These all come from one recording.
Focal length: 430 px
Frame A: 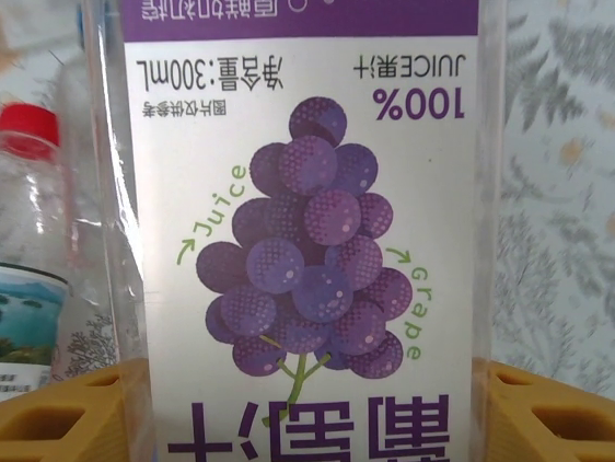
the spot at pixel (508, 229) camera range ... 28.0 centimetres
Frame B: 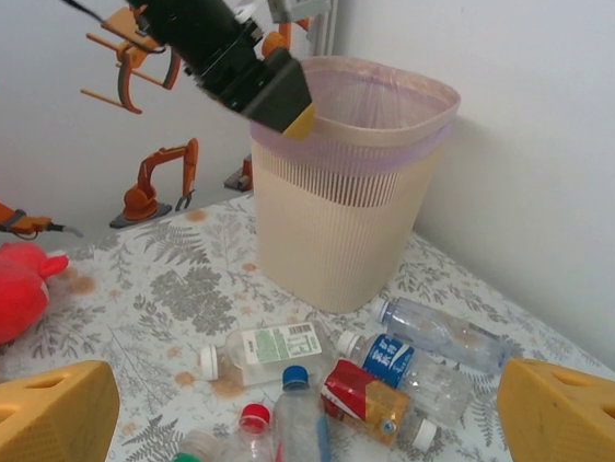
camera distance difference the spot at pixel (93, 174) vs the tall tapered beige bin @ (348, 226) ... 21.6 centimetres
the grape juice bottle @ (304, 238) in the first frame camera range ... 6.6 centimetres
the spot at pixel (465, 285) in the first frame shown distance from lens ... 6.7 centimetres
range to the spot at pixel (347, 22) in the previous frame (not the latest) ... 6.1 centimetres
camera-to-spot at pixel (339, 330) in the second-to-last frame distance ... 6.7 centimetres
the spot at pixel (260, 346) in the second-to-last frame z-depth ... 6.8 centimetres
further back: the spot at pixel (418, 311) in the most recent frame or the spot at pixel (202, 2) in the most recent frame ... the spot at pixel (418, 311) in the most recent frame
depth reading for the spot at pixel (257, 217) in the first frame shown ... 6.5 centimetres
